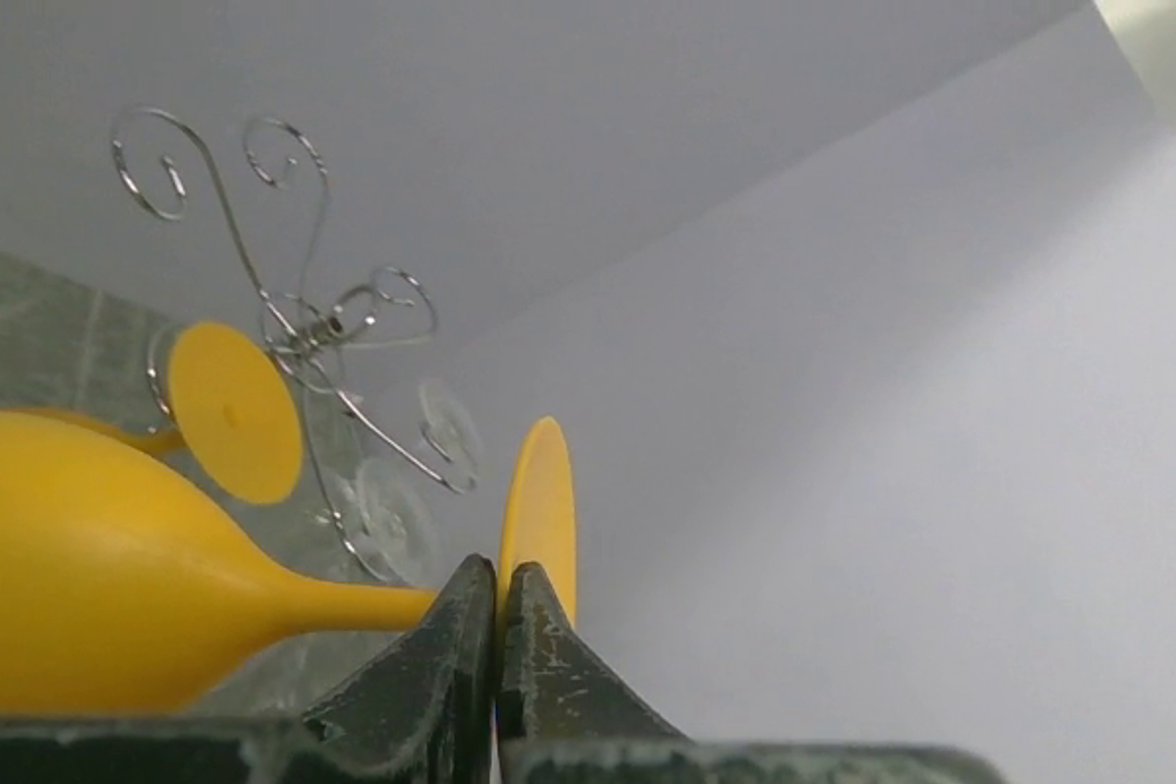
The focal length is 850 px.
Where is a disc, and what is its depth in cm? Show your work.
Pixel: (229, 397)
Opposite edges: (192, 326), (279, 500)
Size in pixels = sqrt((279 - 192)^2 + (500 - 326)^2) = 195 px
Real size: about 7.6 cm
Depth = focal length * real size / size in pixels = 850 * 7.6 / 195 = 33.1 cm
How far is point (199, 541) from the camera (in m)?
0.164
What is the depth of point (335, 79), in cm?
62.0
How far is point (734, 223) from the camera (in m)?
0.903
